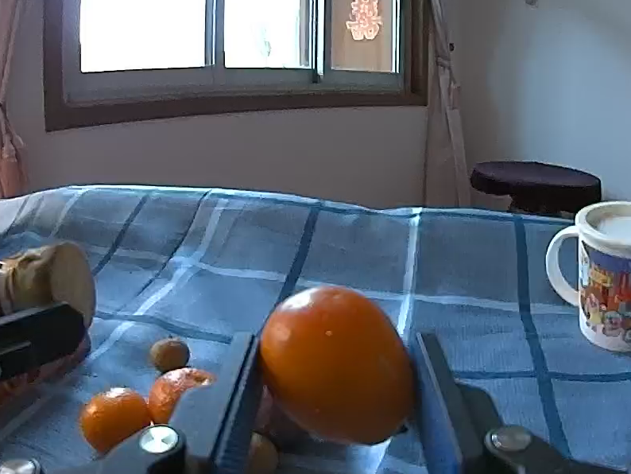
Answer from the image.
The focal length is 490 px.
the large orange @ (334, 359) real width: 3.2 cm.
